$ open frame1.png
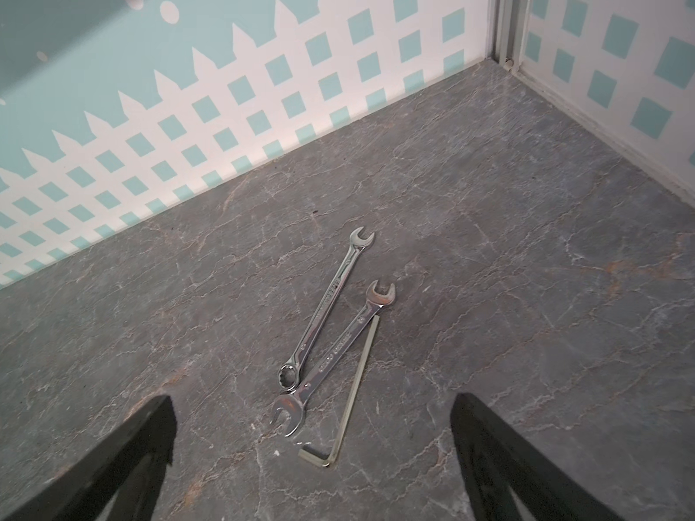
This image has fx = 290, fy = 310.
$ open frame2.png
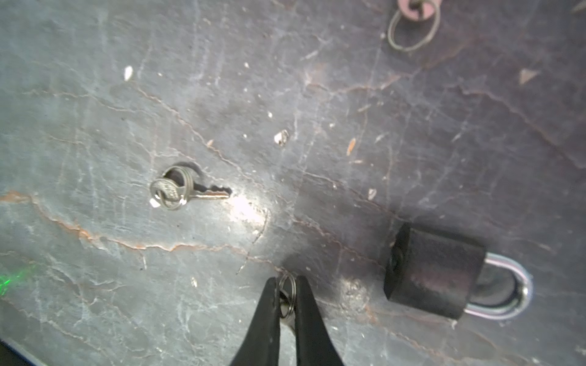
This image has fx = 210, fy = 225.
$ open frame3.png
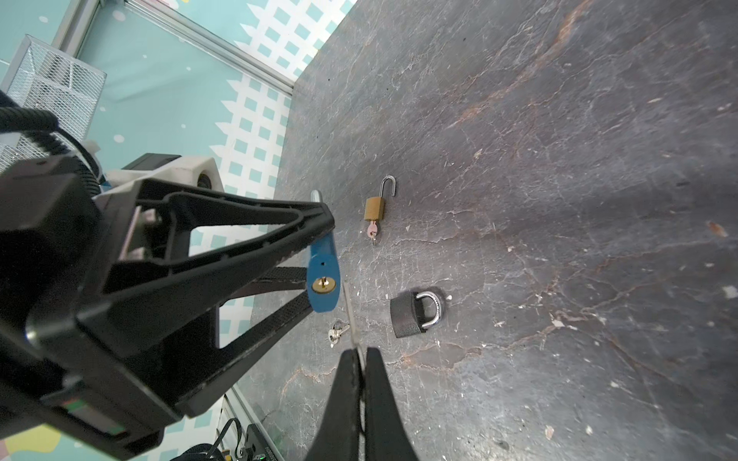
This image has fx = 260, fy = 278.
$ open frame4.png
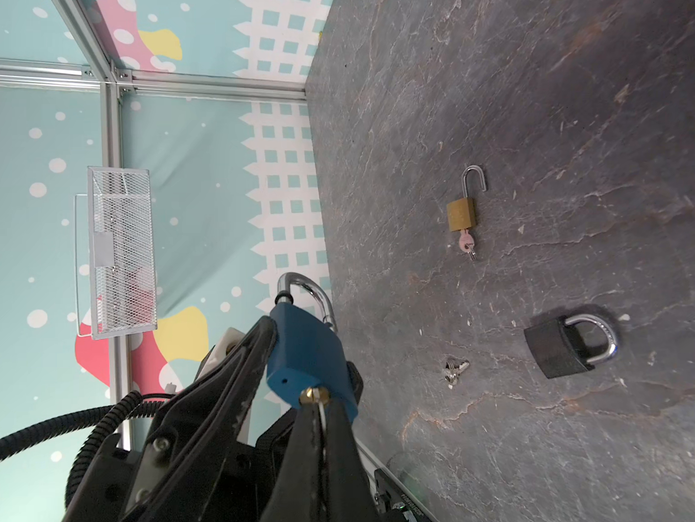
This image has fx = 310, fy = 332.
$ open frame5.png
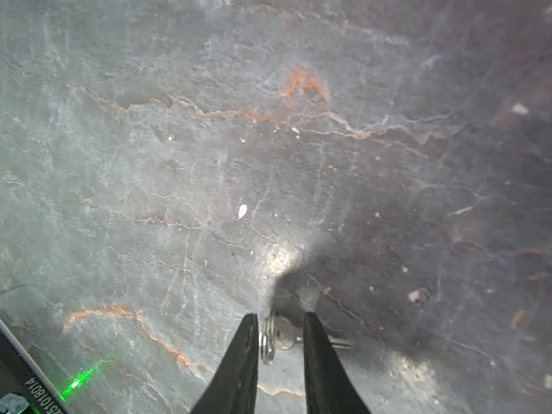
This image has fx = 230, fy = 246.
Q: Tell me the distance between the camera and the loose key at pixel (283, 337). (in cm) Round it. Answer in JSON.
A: {"answer_cm": 11}
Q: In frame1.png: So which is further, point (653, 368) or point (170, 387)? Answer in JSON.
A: {"answer": "point (170, 387)"}
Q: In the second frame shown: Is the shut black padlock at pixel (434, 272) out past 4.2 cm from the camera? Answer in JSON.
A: {"answer": true}
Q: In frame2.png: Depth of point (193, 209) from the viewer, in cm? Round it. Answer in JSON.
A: {"answer_cm": 11}
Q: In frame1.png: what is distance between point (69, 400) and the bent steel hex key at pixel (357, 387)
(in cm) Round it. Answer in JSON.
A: {"answer_cm": 35}
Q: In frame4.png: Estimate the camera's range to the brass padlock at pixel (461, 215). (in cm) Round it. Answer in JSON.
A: {"answer_cm": 27}
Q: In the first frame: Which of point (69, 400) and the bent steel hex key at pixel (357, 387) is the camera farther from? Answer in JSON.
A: {"answer": "point (69, 400)"}
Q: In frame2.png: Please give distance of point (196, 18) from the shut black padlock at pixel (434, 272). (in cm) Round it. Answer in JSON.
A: {"answer_cm": 14}
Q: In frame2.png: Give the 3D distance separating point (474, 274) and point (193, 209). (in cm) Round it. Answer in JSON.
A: {"answer_cm": 12}
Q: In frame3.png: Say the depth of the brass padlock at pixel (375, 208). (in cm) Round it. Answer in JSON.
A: {"answer_cm": 29}
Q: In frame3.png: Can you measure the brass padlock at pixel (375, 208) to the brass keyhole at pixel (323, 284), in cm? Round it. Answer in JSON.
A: {"answer_cm": 18}
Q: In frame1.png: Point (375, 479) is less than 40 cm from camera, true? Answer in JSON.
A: {"answer": true}
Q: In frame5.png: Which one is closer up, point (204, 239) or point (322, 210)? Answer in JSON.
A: {"answer": "point (322, 210)"}
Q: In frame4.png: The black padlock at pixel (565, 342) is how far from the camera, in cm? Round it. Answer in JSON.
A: {"answer_cm": 20}
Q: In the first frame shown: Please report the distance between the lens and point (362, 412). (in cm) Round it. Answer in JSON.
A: {"answer_cm": 23}
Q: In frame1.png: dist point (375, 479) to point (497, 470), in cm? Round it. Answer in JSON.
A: {"answer_cm": 15}
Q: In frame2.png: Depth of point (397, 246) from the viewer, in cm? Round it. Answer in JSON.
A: {"answer_cm": 9}
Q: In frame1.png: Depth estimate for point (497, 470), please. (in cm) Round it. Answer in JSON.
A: {"answer_cm": 8}
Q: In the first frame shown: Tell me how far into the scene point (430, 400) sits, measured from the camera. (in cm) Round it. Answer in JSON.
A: {"answer_cm": 22}
